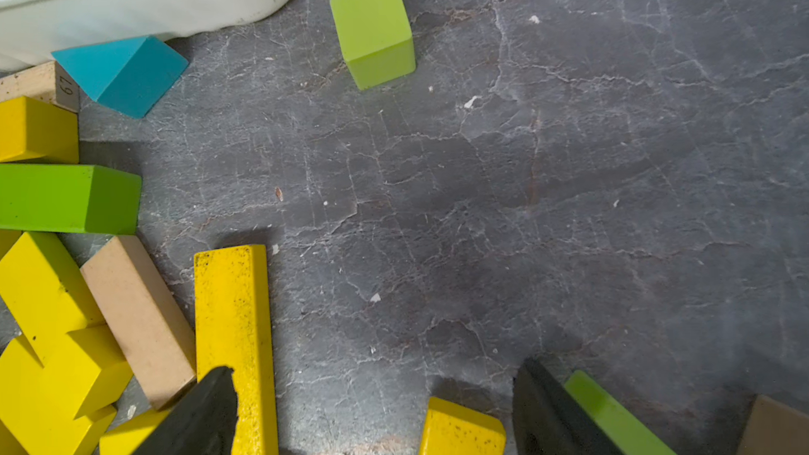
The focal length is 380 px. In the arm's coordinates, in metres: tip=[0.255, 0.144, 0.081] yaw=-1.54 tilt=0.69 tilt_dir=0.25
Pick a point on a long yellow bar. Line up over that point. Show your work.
Long yellow bar: at (234, 351)
Spot straight below the gripper: (401, 341)
Error right in the picture ≈ -0.071 m
Error up in the picture ≈ -0.004 m
Picture right, in the arm's axes = (cos(yaw), sin(yaw)) = (cos(-1.54), sin(-1.54)) = (0.031, -1.000)
Picture up, in the arm's axes = (-sin(yaw), cos(yaw)) = (1.000, 0.031)
Move = error right · picture right + error up · picture up = -0.071 · (0.031, -1.000) + (-0.004) · (1.000, 0.031) = (-0.006, 0.071) m
New position = tip + move = (0.255, 0.144) + (-0.006, 0.071) = (0.249, 0.215) m
Distance to move = √((-0.006)² + 0.071²) = 0.071 m
Already lined up (within 0.02 m)? 0.071 ≥ 0.02, so no
